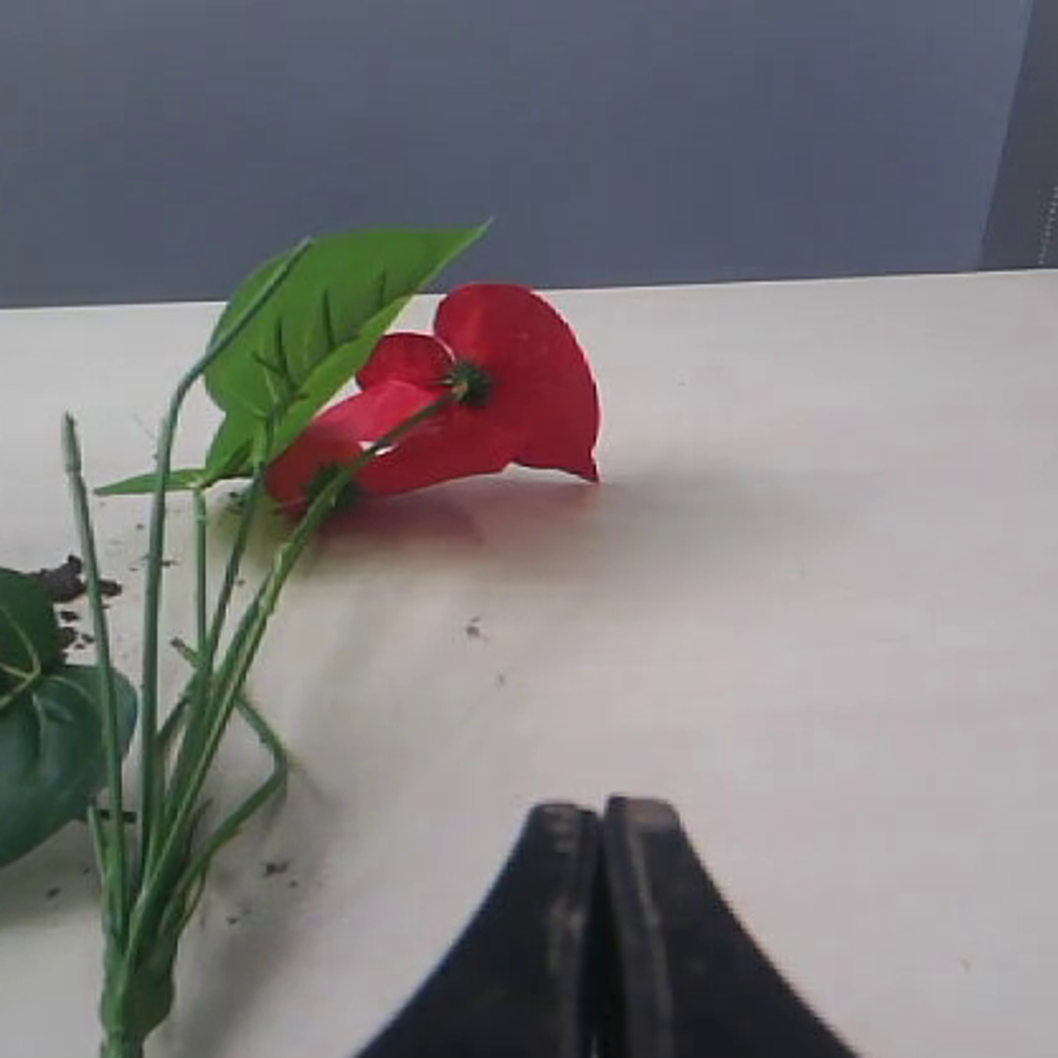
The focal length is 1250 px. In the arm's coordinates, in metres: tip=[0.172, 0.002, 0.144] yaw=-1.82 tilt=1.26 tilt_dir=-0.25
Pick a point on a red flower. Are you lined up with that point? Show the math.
Red flower: at (473, 391)
Where the gripper would land if lowered straight down: below the image
Gap right in the image ≈ -0.047 m
Gap up in the image ≈ 0.338 m
Image right, in the arm's axes = (cos(yaw), sin(yaw)) = (cos(-1.82), sin(-1.82)) = (-0.247, -0.969)
Image up, in the arm's axes = (-sin(yaw), cos(yaw)) = (0.969, -0.247)
Move = gap right · image right + gap up · image up = -0.047 · (-0.247, -0.969) + 0.338 · (0.969, -0.247) = (0.339, -0.038) m
New position = tip + move = (0.172, 0.002) + (0.339, -0.038) = (0.511, -0.036) m
Distance to move = √(0.339² + (-0.038)²) = 0.341 m
Lined up (within 0.02 m)? 0.341 ≥ 0.02, so no
